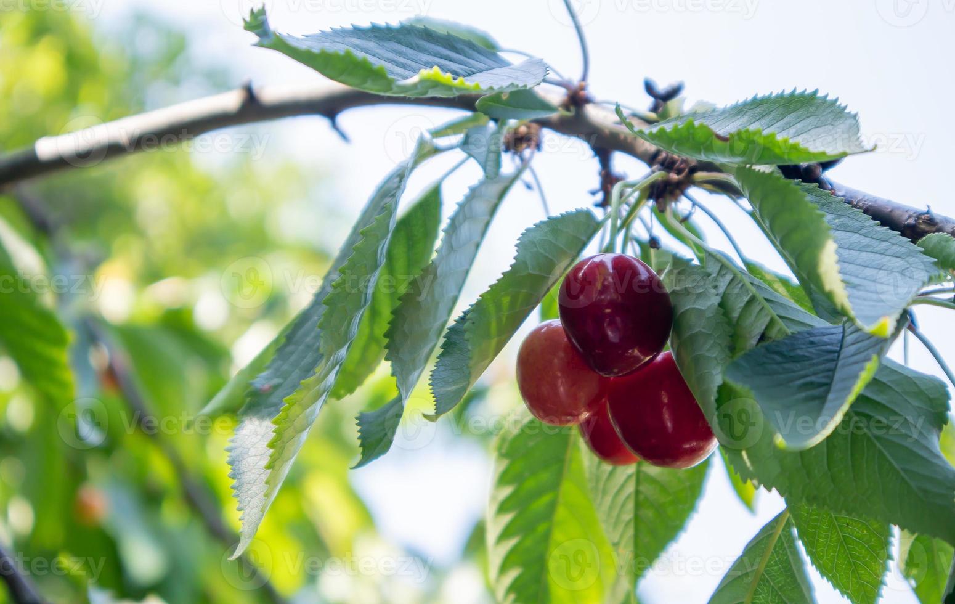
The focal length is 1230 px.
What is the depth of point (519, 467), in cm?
31.3
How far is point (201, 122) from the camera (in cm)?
33.7
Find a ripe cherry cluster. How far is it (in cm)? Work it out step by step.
Position in the image: (614, 368)
Endpoints: (568, 272), (662, 465)
Span in pixels = √((662 - 568)² + (465 - 272)²) = 215 px
Physical span ≈ 4.4 cm
Distance from the camera = focal length · physical span / span in pixels = 1230 · 4.4 / 215 = 25.2 cm
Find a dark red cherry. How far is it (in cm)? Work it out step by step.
Position in the image: (615, 312)
Endpoints: (589, 258), (641, 366)
Span in pixels = √((641 - 589)² + (366 - 258)²) = 120 px
Physical span ≈ 2.4 cm
Distance from the camera = focal length · physical span / span in pixels = 1230 · 2.4 / 120 = 24.6 cm
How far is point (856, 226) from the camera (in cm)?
21.3
